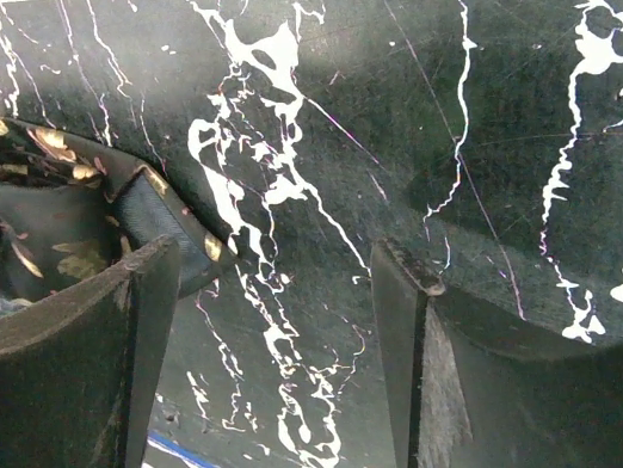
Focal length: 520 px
- Figure out the distance from the fingertips to the fabric @ (x=78, y=199).
[A] 4.5 inches [B] 43.1 inches [C] 20.3 inches [D] 9.6 inches
- A
